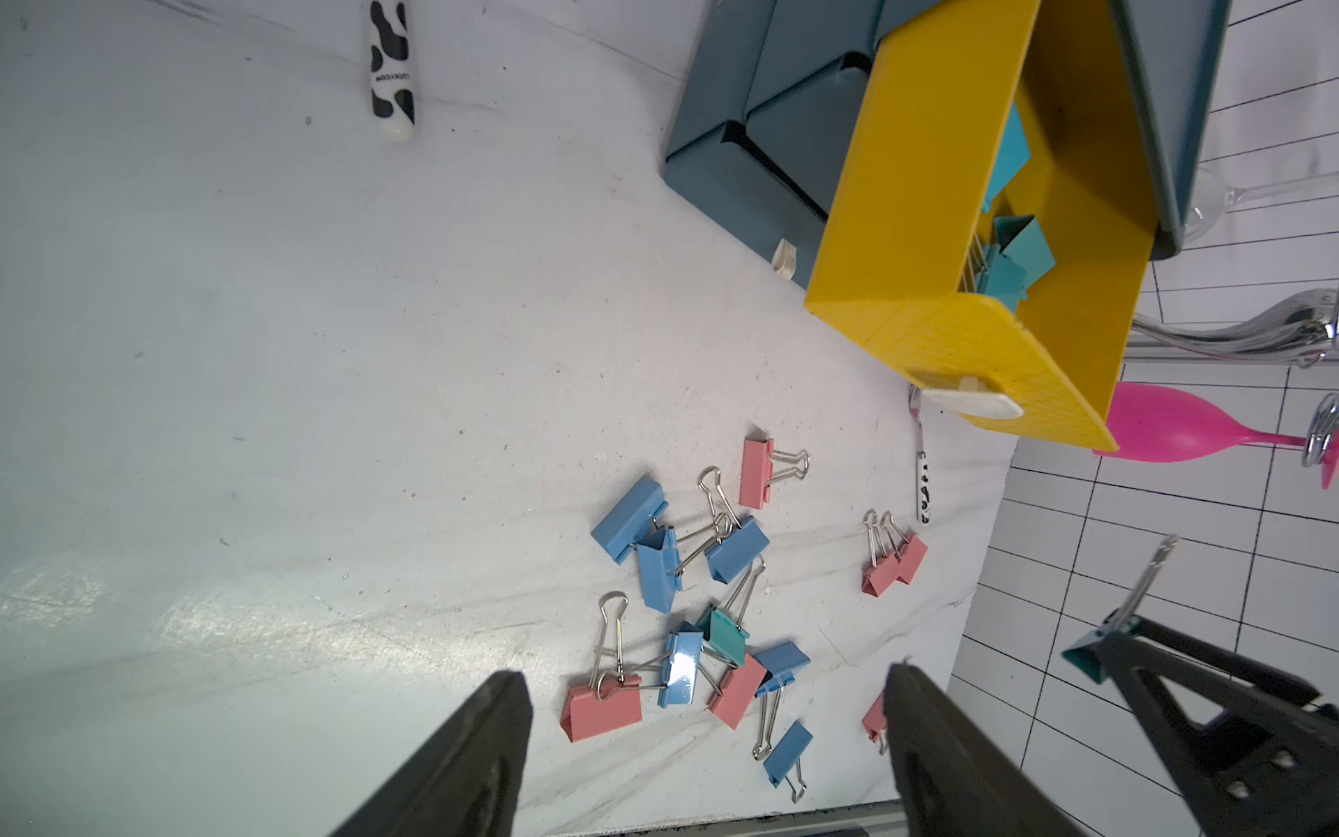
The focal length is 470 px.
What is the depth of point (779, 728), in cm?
44.8
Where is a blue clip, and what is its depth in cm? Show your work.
Pixel: (625, 527)
Opposite edges: (605, 550), (662, 488)
Size in the image = √((662 − 605)² + (550 − 488)²) = 84 px
Physical size ≈ 5.2 cm
Depth = focal length × physical size / size in the image = 470 × 5.2 / 84 = 29.1 cm
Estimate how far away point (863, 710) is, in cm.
54.6
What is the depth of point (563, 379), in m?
0.280
